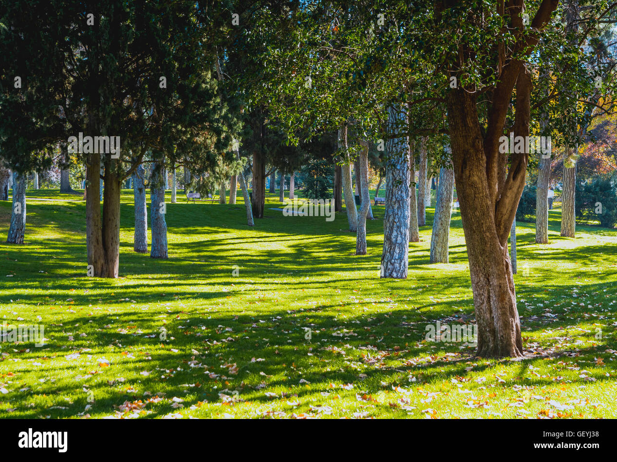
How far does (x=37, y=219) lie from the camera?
28.3 metres

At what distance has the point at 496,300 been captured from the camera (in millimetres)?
8436

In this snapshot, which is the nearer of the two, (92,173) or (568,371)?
(568,371)

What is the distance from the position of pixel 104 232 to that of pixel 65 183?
36.3 metres

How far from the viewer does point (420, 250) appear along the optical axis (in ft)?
93.3

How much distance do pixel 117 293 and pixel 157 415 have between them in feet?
29.8

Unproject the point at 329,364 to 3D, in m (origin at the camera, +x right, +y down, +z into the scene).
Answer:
(0.35, 2.20, 8.03)

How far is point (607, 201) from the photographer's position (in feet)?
148

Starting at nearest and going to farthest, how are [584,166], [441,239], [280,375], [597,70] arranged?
[280,375]
[597,70]
[441,239]
[584,166]

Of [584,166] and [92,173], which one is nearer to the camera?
[92,173]

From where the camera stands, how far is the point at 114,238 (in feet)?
53.3

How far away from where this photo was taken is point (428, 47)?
7382 mm

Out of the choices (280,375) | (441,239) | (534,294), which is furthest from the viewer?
(441,239)

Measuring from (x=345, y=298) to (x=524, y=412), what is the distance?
873 centimetres

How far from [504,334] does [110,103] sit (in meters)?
12.2

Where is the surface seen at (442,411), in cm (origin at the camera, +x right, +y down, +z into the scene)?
(161, 218, 586)

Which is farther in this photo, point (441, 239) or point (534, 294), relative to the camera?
point (441, 239)

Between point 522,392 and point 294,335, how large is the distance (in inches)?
181

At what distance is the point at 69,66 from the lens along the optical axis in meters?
15.3

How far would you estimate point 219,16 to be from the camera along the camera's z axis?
1231 cm

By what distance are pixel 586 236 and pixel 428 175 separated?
83.2 ft

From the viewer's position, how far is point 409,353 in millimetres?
9015

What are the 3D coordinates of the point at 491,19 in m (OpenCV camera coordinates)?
(2.61, -3.02, 6.91)
